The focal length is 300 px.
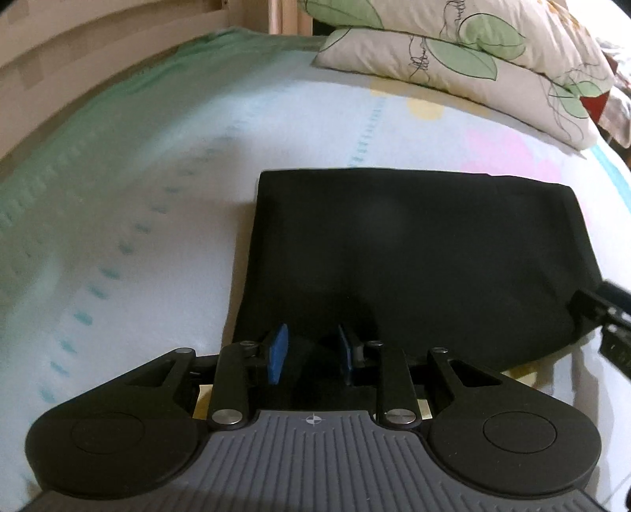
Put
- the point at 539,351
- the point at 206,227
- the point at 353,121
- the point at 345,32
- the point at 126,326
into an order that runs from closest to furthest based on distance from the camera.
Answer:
1. the point at 539,351
2. the point at 126,326
3. the point at 206,227
4. the point at 353,121
5. the point at 345,32

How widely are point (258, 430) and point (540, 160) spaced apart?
1.630ft

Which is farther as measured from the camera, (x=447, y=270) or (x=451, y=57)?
(x=451, y=57)

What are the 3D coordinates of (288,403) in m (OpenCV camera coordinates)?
(-0.011, 0.067, 0.127)

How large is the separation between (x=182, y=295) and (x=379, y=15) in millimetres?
533

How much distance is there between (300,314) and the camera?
6.00 inches

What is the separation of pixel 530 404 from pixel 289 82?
517mm

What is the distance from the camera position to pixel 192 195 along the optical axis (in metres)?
0.241

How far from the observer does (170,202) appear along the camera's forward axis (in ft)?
0.770

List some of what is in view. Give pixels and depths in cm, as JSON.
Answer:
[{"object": "black pants", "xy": [414, 252], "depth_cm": 17.3}, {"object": "bed", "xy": [130, 205], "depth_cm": 23.3}]

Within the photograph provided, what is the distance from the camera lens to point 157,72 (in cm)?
48.7

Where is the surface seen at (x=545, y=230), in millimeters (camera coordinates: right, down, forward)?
(191, -25, 185)

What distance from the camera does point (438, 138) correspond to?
33.2cm

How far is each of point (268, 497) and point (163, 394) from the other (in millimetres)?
41

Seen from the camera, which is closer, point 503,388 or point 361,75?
point 503,388

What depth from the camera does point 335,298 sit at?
157mm

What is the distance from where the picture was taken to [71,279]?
179 mm

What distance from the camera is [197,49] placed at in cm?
60.4
